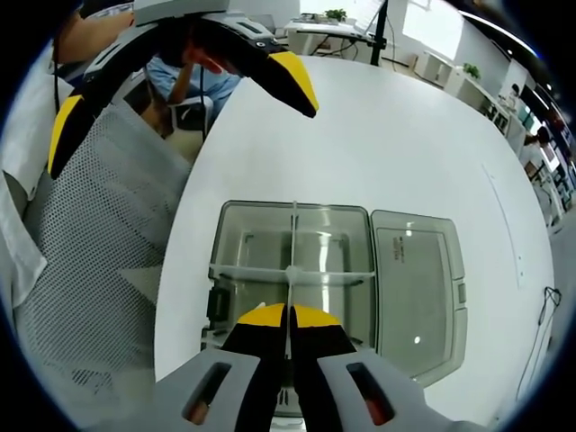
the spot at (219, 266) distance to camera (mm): 117
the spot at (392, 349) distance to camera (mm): 110
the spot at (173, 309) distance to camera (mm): 147
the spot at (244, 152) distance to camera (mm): 234
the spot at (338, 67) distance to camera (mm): 402
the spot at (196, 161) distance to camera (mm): 230
